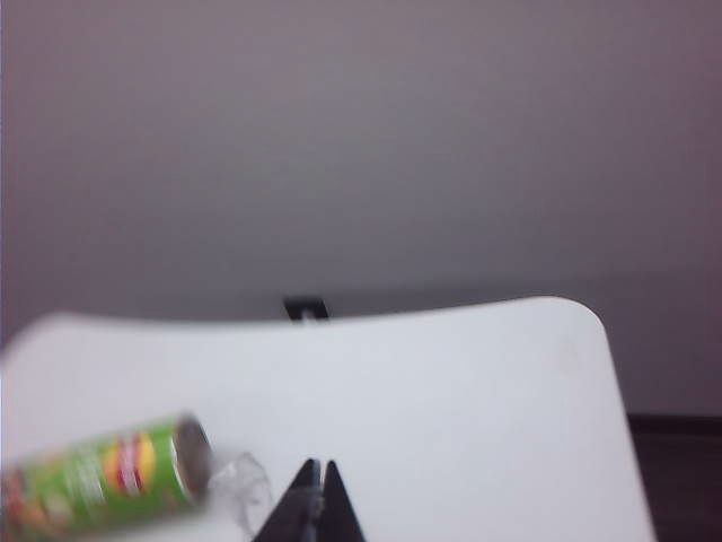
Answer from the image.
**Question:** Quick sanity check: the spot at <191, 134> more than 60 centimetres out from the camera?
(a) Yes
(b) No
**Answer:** a

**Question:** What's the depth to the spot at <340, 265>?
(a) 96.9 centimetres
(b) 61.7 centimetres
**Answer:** a

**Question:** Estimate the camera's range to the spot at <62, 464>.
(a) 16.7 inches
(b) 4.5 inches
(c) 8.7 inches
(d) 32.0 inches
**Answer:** a

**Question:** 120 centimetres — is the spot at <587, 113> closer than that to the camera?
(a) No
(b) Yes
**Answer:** b

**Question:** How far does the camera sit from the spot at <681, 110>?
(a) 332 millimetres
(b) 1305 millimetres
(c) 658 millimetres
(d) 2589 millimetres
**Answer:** c

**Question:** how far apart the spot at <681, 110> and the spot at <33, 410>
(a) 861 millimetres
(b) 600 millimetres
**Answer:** a

